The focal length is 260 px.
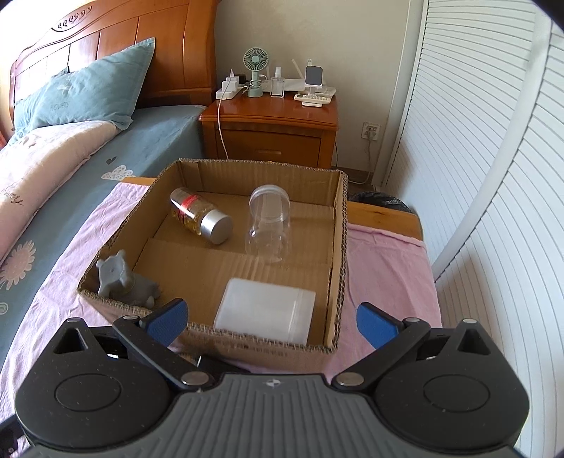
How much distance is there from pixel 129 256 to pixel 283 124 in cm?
67.0

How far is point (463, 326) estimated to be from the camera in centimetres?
7.2

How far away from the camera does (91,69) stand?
0.714 m

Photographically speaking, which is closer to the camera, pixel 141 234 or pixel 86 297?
pixel 86 297

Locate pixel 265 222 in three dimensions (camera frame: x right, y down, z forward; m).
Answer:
(-0.008, -0.021, 0.281)

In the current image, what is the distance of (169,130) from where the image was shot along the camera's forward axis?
2.530ft

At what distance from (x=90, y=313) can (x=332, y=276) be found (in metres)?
0.299

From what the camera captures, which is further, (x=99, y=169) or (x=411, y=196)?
(x=411, y=196)

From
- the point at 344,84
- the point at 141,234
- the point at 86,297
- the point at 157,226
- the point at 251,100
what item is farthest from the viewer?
the point at 344,84

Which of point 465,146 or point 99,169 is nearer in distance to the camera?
point 465,146

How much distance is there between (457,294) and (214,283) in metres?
0.509

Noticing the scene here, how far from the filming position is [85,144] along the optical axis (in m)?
0.643

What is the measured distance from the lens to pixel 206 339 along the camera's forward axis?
19.7 centimetres

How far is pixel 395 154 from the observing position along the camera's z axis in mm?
1101

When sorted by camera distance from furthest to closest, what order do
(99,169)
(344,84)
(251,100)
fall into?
1. (344,84)
2. (251,100)
3. (99,169)

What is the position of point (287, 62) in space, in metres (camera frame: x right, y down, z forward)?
(0.063, -0.769, 0.938)

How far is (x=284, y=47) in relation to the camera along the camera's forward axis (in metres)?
0.890

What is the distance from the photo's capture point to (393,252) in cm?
33.1

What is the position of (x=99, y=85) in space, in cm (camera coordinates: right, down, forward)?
(-66.3, -60.0, 70.7)

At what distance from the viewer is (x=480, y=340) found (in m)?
0.063

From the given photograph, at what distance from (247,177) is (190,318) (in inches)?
8.20

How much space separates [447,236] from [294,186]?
507 mm

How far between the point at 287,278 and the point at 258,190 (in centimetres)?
11.5
